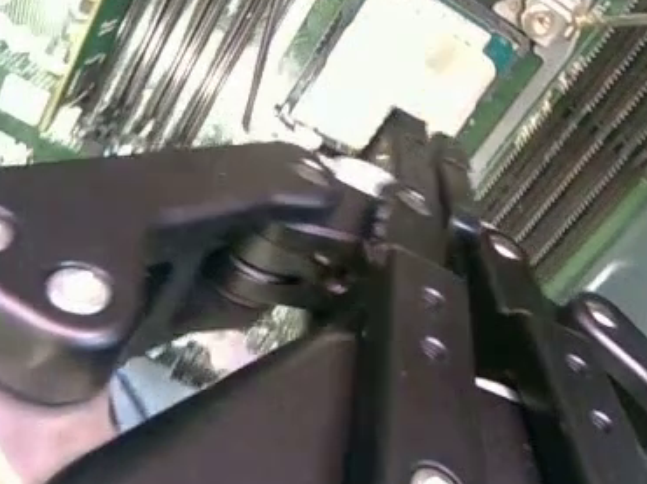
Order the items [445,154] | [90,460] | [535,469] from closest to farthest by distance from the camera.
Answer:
1. [90,460]
2. [535,469]
3. [445,154]

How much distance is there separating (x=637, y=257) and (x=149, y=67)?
0.16 m

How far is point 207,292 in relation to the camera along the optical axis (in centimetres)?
11.0

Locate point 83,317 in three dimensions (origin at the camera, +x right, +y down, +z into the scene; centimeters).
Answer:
(-2.3, 0.7, 7.0)

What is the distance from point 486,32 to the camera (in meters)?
0.19

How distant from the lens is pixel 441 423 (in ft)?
0.24

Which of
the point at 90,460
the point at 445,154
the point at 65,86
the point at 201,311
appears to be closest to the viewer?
the point at 90,460

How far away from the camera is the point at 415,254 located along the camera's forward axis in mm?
109

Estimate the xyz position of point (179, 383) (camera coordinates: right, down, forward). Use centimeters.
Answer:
(-5.8, 5.7, 28.8)

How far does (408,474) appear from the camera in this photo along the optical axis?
0.07m

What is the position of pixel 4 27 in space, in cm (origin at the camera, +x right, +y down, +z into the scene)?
(-9.4, -6.4, 20.5)

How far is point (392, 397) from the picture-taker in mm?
74

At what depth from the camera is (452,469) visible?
0.07 m

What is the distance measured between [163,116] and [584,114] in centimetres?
12.9

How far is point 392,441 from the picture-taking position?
6.8 centimetres

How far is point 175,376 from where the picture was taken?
0.889 ft

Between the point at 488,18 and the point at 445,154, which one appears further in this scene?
the point at 488,18

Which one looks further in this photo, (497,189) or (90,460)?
(497,189)

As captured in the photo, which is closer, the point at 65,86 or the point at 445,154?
the point at 445,154

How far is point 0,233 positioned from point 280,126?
0.14 metres

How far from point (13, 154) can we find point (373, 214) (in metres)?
0.15

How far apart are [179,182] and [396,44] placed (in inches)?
4.46
